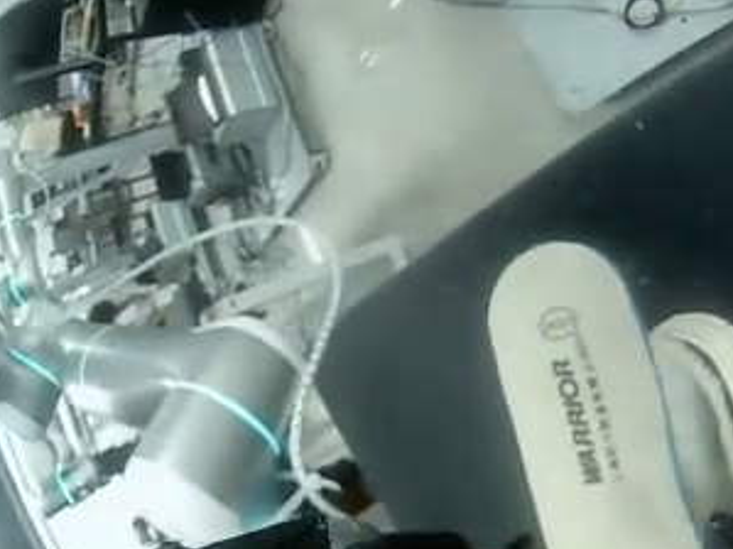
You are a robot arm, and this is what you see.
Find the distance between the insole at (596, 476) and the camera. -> That's 17.3 cm.
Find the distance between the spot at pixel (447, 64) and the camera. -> That's 127.8 cm.
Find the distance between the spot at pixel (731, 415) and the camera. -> That's 22.1 cm.
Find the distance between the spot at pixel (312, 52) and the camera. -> That's 175.0 cm.
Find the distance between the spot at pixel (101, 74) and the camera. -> That's 187.8 cm.
